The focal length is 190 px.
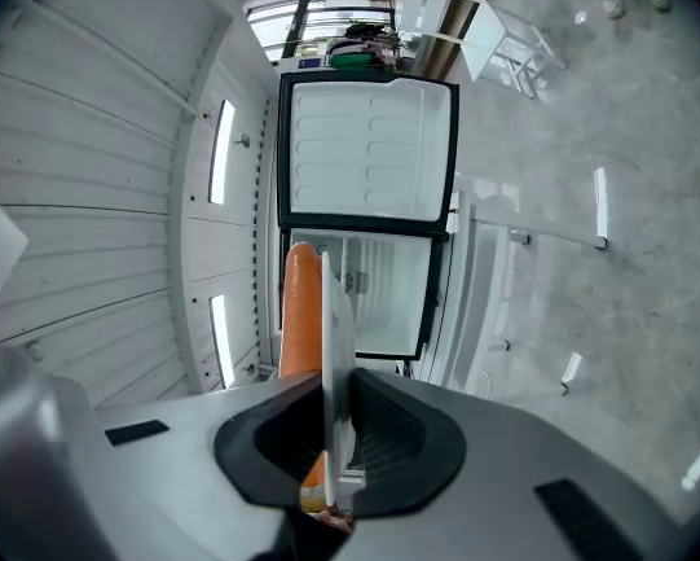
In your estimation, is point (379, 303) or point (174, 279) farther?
point (174, 279)

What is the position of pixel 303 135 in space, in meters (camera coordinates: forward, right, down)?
(0.403, -0.113, -0.355)

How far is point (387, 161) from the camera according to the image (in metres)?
0.41

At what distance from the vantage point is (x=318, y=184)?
0.45 m

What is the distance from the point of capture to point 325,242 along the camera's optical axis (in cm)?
74.4

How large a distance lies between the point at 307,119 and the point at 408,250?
554 millimetres

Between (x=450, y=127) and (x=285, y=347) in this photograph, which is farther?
(x=450, y=127)

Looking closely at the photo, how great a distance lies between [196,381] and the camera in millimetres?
1724

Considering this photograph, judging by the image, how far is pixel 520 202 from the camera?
3.125ft

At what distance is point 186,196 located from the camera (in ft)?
4.71

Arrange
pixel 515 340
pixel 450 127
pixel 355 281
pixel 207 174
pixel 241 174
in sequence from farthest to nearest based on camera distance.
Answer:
1. pixel 241 174
2. pixel 207 174
3. pixel 515 340
4. pixel 355 281
5. pixel 450 127

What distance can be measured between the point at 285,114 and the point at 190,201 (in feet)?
6.79

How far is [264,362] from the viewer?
3.73 m

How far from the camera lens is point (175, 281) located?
1523 mm

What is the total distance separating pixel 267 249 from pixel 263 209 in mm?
723

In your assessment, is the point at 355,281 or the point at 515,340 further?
the point at 515,340

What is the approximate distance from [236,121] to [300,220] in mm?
3034

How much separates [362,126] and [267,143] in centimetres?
365.3

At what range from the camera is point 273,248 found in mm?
3310

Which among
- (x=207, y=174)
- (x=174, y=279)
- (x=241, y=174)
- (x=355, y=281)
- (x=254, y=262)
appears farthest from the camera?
(x=254, y=262)

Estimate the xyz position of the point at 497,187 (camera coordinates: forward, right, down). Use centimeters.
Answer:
(115.8, 109.1, -67.7)

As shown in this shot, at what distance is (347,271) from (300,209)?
0.34 metres

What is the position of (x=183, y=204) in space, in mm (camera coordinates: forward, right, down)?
(1407, -1556, -705)
